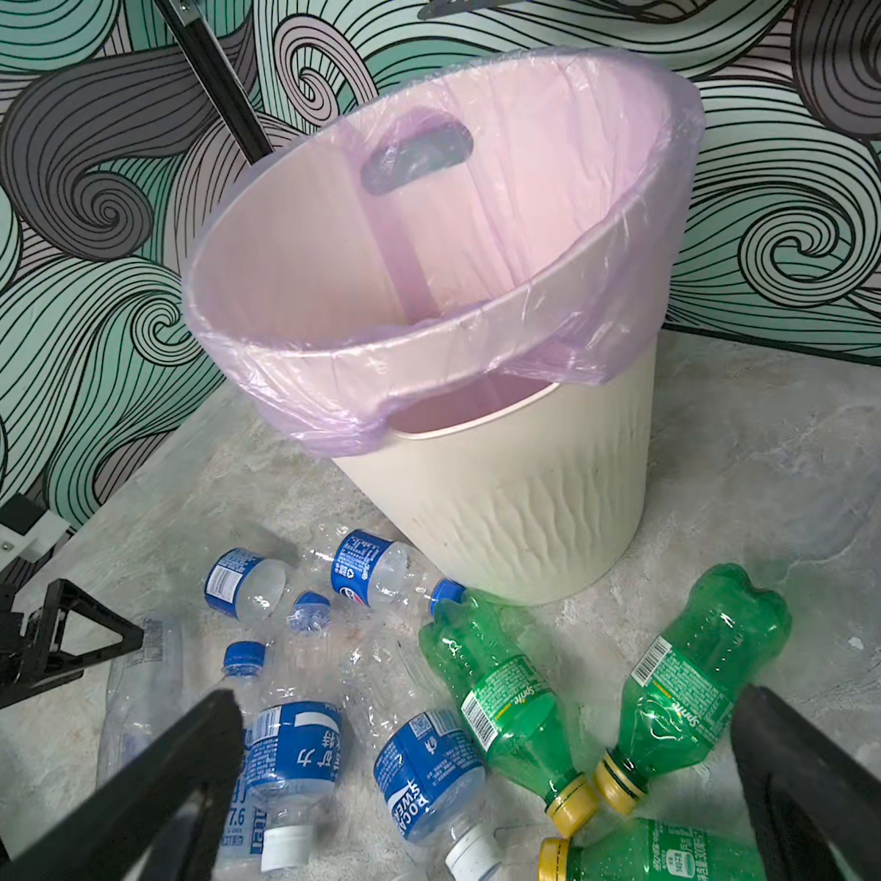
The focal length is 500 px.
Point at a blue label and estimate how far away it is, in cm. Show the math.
Position in the image: (428, 754)
Edge pixels: (391, 738), (445, 791)
Apparent size = √((445 − 391)² + (791 − 738)²) = 76 px
Real size ≈ 4.5 cm
Distance from the camera = focal length × real size ÷ apparent size = 500 × 4.5 ÷ 76 = 29.6 cm
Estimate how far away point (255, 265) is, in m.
0.316
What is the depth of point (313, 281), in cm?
36.3
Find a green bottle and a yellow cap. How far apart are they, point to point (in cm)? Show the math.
Green bottle: at (731, 628), depth ≈ 31.1 cm
Yellow cap: at (575, 805), depth ≈ 29.5 cm
Difference across the image ≈ 13.7 cm
Depth difference = 31.1 − 29.5 = 1.6 cm
Distance = √(difference across the image² + depth difference²) = √(13.7² + 1.6²) = 13.8 cm
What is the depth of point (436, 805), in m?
0.301
